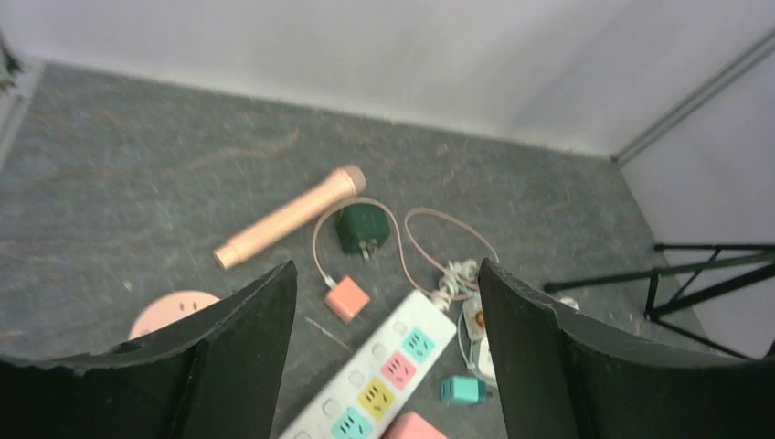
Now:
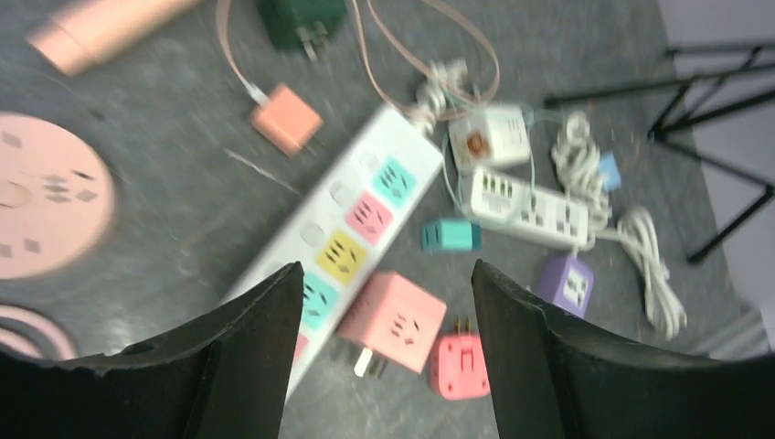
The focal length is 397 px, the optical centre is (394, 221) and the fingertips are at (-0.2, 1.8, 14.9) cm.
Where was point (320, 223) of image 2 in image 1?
[362, 371]
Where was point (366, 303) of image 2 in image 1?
[391, 436]
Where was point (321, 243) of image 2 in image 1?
[362, 386]
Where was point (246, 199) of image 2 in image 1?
[314, 351]
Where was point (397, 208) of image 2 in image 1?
[419, 364]
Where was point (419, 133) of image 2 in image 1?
[438, 310]
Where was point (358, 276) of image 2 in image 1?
[387, 414]
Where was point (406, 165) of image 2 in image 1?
[427, 333]
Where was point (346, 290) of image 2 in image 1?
[378, 424]
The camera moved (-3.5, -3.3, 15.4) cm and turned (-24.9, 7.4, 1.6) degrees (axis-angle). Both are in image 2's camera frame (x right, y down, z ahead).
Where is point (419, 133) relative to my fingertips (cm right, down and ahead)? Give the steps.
In image 1: (438, 310)
Lens distortion: small
Corrected for the turn = (438, 310) rotated by (24.9, -7.4, -1.6) degrees = (386, 134)
Shift in x = 386 - 419 = -33 px
Pixels from centre = 386 - 394 = -8 px
Depth = (focal length * move right - pixels from centre * move ahead) / shift = (397 * (-3.5) - (-8) * 15.4) / (-33) = (-1389.5 - (-123.2)) / (-33) = -1266.3 / (-33) = 38.4 cm
Right of the camera = (x - centre x) * depth / focal length = (419 - 394) * 38.4 / 397 = 2.4 cm
Down from the camera = (y - centre y) * depth / focal length = (133 - 221) * 38.4 / 397 = -8.5 cm
From the fingertips = (right, down, depth) - fingertips = (2.4, -8.5, 38.4) - (-0.2, 1.8, 14.9) = (2.6, -10.3, 23.5) cm
Is that point where the fingertips would close? no
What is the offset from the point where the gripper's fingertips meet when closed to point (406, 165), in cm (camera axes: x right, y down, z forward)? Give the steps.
In image 1: (427, 333)
Lens distortion: small
Corrected for the turn = (427, 333) rotated by (24.9, -7.4, -1.6) degrees = (375, 157)
Shift in x = 375 - 406 = -31 px
Pixels from centre = 375 - 394 = -19 px
Depth = (focal length * move right - pixels from centre * move ahead) / shift = (397 * (-3.5) - (-19) * 15.4) / (-31) = (-1389.5 - (-292.6)) / (-31) = -1096.9 / (-31) = 35.4 cm
Right of the camera = (x - centre x) * depth / focal length = (406 - 394) * 35.4 / 397 = 1.1 cm
Down from the camera = (y - centre y) * depth / focal length = (165 - 221) * 35.4 / 397 = -5.0 cm
From the fingertips = (right, down, depth) - fingertips = (1.1, -5.0, 35.4) - (-0.2, 1.8, 14.9) = (1.3, -6.8, 20.5) cm
Is that point where the fingertips would close? no
